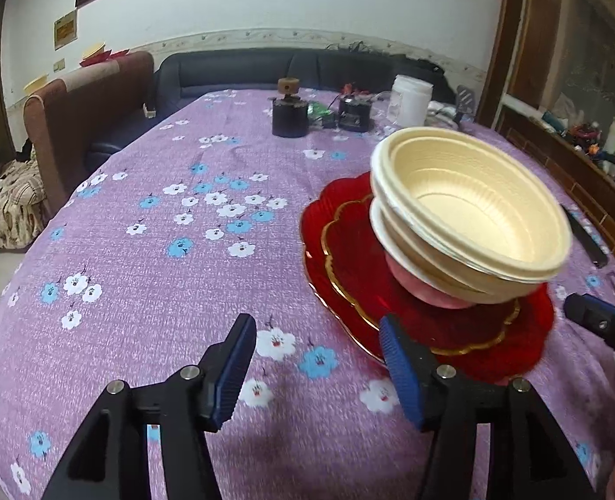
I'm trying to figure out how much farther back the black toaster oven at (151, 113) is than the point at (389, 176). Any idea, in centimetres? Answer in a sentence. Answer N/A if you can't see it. N/A
i need the depth for the white jar
Use centimetres. Answer in a sentence. Answer N/A if you can't see it. The white jar is at a depth of 45.7 cm.
Depth estimate for the point at (274, 397), please. Use centimetres. Answer in a sentence. The camera depth at the point at (274, 397) is 13.5 cm.
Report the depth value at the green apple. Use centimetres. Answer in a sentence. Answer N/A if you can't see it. N/A
The point at (111, 191) or the point at (89, 302), farther from camera? Answer in a sentence. In this photo, of the point at (111, 191) and the point at (89, 302), the more distant one is the point at (111, 191).
